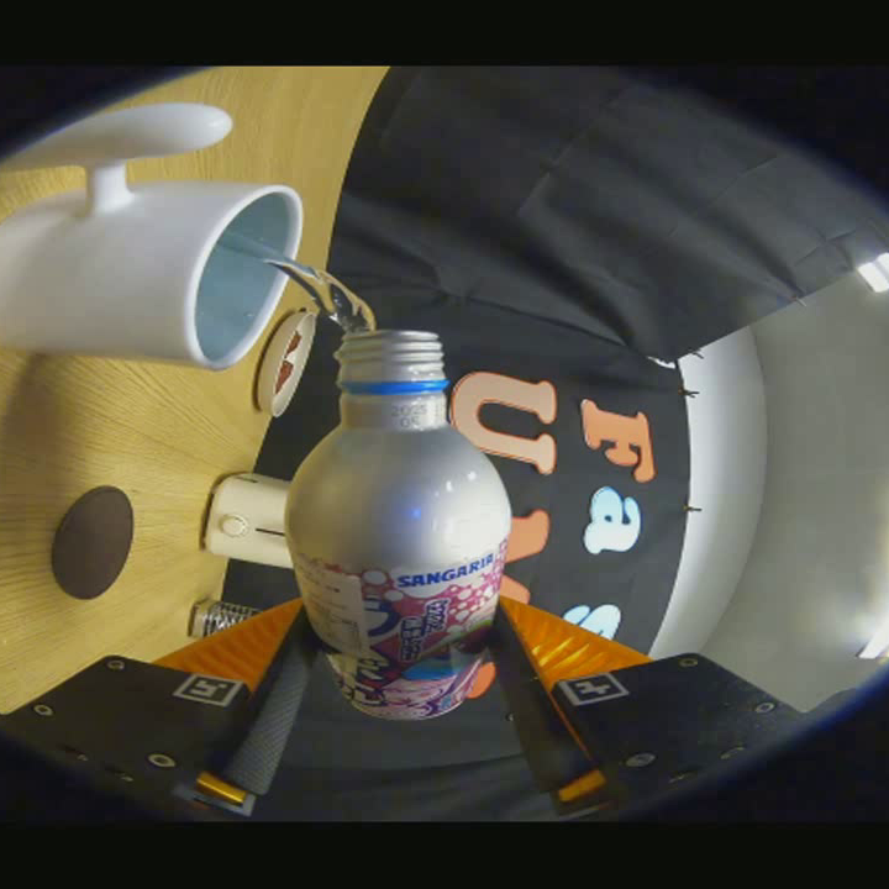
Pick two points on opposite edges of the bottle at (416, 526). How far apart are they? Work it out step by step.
Actual size: about 5.9 cm
Edge pixels: (287, 505), (506, 541)
Apparent size = sqrt((506 - 287)^2 + (541 - 505)^2) = 222 px
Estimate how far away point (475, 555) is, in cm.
9.8
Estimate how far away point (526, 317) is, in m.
0.944
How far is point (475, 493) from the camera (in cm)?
10.0
